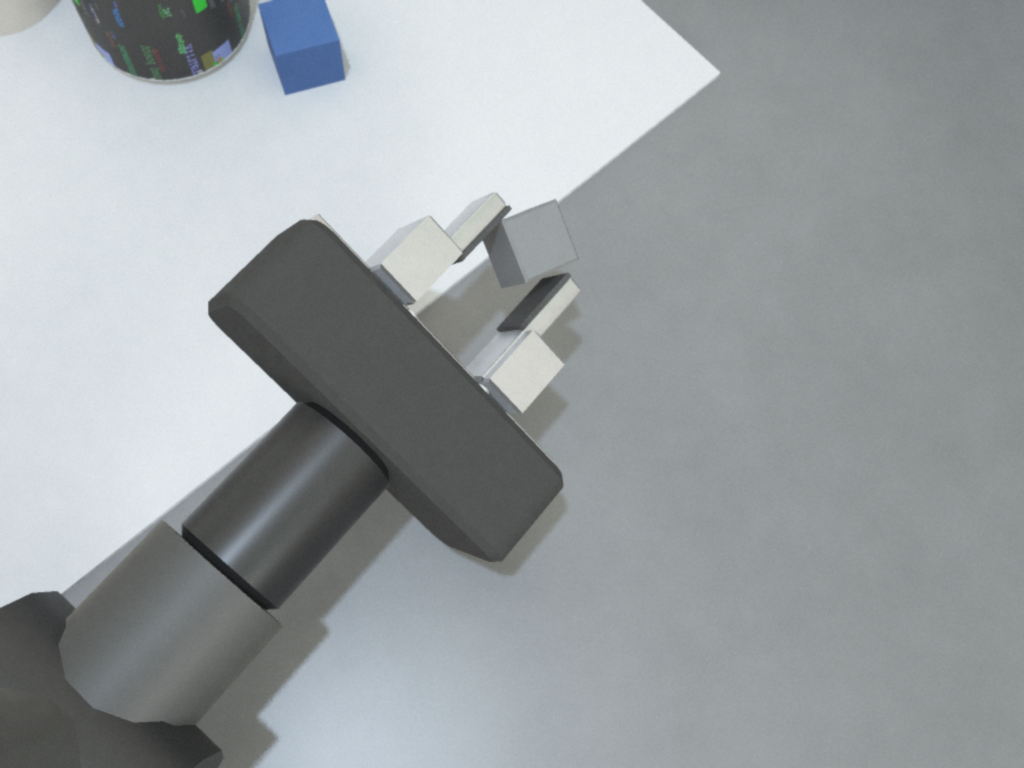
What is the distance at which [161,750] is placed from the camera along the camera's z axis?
0.939 feet

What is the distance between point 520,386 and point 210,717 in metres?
0.173

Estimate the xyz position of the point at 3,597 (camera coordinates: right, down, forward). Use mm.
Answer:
(-193, 81, 391)

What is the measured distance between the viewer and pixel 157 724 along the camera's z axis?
0.292m

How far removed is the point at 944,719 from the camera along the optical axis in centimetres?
40.2

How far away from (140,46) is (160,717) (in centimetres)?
28.9

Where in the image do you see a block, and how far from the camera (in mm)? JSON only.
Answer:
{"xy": [302, 43], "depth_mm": 448}

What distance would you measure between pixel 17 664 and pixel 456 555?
0.170m

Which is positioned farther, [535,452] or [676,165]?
[676,165]

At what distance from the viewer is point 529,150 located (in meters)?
0.471

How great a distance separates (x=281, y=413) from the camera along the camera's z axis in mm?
422

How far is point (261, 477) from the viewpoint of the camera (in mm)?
315

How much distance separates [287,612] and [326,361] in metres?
0.135

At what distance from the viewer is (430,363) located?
12.69 inches

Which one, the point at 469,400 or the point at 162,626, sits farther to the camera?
the point at 469,400

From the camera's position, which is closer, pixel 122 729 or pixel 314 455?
pixel 122 729

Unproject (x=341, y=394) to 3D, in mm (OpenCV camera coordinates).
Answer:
(-51, 3, 311)

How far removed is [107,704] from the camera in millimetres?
286
